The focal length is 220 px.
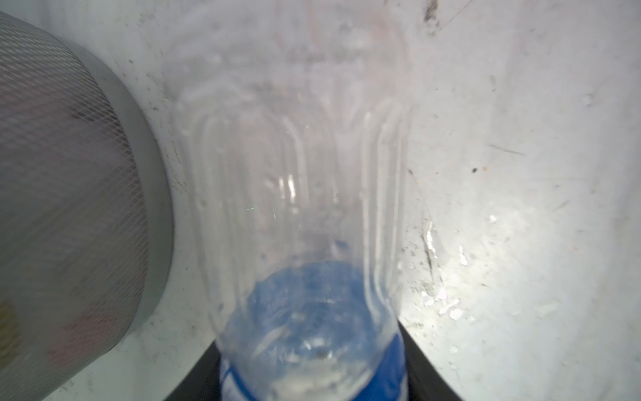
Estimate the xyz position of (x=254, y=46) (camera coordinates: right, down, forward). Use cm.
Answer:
(-3.1, -7.2, 11.6)

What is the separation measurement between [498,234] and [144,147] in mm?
189

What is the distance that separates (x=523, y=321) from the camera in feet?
0.338

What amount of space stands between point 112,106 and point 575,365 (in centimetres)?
25.9

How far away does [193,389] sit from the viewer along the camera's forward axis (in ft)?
0.193

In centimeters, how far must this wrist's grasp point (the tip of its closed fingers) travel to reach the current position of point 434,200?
7.6

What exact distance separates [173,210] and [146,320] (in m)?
0.087

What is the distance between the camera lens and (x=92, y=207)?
0.102m

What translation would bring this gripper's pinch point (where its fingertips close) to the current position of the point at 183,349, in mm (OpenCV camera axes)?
(-91, 49, 65)

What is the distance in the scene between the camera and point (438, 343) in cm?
11.4

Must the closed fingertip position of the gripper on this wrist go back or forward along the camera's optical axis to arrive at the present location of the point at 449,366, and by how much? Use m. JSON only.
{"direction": "forward", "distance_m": 0.020}

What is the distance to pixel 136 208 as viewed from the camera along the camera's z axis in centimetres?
12.0

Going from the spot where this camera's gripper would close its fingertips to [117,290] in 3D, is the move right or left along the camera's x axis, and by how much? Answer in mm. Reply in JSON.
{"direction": "left", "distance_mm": 101}

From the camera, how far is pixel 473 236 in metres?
0.104

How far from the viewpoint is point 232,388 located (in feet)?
0.218

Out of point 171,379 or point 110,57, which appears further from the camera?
point 171,379

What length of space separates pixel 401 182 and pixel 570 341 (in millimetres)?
97

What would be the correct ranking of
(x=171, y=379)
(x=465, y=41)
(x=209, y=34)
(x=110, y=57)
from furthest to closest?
(x=171, y=379), (x=110, y=57), (x=209, y=34), (x=465, y=41)

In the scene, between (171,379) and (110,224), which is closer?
(110,224)

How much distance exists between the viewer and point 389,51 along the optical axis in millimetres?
102

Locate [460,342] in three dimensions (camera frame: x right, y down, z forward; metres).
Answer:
(0.072, 0.067, 0.111)

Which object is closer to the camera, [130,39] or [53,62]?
[53,62]

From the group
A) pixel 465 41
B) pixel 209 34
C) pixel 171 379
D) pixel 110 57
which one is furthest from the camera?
pixel 171 379

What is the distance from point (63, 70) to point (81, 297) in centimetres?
10.5

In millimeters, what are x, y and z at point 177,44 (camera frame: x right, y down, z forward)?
(-78, -81, 128)

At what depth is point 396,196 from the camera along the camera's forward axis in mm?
110

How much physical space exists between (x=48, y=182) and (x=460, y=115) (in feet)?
0.564
